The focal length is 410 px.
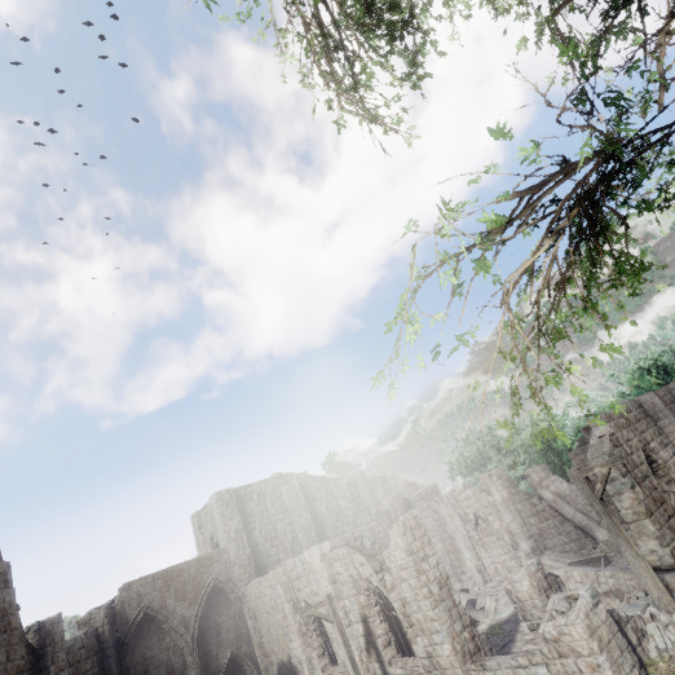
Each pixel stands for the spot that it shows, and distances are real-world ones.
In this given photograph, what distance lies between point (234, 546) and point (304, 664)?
8388 millimetres

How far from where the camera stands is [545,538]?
83.0ft

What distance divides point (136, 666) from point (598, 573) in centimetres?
2133

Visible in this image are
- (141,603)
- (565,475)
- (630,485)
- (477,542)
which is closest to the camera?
(630,485)

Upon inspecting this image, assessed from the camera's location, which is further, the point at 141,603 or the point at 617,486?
the point at 141,603

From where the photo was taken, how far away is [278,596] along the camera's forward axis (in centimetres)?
2112

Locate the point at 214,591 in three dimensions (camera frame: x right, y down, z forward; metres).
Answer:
(-7.36, 15.06, 23.89)

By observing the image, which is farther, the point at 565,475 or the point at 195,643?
the point at 565,475

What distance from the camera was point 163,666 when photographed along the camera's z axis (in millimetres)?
20415

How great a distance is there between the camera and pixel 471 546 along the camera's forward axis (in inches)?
1138

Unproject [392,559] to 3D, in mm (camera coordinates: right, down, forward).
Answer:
(1939, 8032, 14888)

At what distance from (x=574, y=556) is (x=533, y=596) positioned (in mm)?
7545

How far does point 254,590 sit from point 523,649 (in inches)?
587

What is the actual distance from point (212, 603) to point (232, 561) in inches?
94.5

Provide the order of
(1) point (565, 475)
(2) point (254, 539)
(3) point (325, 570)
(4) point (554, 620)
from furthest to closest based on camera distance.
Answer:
(1) point (565, 475) > (2) point (254, 539) > (3) point (325, 570) > (4) point (554, 620)

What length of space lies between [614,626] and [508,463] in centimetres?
2787

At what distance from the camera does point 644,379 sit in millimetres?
31332

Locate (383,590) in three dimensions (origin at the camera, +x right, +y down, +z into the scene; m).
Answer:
(1.71, 9.68, 15.72)

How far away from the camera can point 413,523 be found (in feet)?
49.9

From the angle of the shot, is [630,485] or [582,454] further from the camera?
[582,454]

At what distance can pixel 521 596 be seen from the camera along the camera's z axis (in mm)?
16479

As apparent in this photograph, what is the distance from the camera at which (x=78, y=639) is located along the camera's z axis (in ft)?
57.6

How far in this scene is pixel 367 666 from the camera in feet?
54.0
